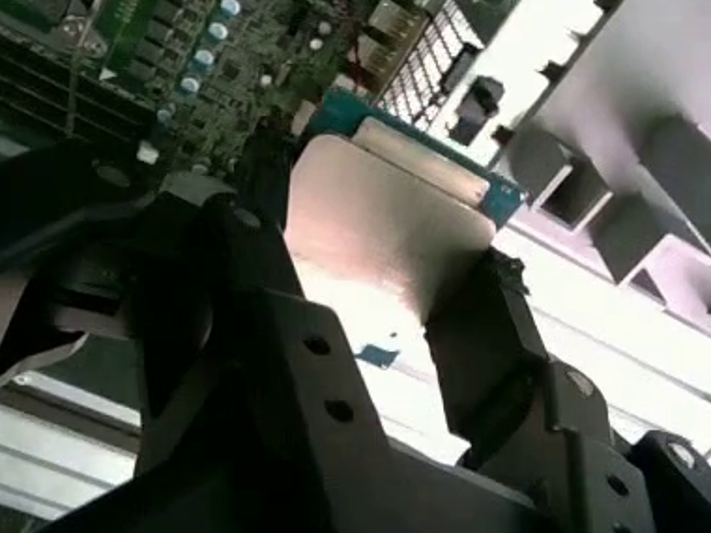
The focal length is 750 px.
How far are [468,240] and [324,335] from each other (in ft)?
0.217

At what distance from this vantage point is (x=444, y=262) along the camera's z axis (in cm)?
15.2

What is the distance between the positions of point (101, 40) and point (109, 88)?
0.074 ft

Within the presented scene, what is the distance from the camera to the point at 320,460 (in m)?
0.070

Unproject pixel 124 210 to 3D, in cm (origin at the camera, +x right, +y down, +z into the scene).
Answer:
(-3.3, -0.8, 10.4)

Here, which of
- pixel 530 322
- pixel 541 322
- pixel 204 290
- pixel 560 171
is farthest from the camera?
pixel 541 322

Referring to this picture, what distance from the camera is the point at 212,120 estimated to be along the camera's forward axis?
1.171 ft

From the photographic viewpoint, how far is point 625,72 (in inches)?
14.60

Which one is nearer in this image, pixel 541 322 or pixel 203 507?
pixel 203 507

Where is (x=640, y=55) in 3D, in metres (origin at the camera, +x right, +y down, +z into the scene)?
(0.138, -0.103, 0.366)

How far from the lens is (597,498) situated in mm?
89

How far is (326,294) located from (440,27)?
0.557 ft

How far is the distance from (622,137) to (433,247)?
0.909 ft

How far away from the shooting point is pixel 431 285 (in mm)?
155

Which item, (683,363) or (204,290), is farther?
(683,363)

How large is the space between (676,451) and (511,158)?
0.297 meters

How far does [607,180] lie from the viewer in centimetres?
40.3

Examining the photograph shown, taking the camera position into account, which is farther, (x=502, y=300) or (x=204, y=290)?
(x=502, y=300)

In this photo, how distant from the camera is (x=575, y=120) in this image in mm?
383

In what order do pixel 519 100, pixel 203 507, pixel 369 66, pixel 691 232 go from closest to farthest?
pixel 203 507 < pixel 369 66 < pixel 519 100 < pixel 691 232

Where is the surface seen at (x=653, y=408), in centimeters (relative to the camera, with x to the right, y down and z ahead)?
(20.1, 9.6, 50.8)

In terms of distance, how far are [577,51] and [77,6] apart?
235mm

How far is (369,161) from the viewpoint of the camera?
5.34 inches
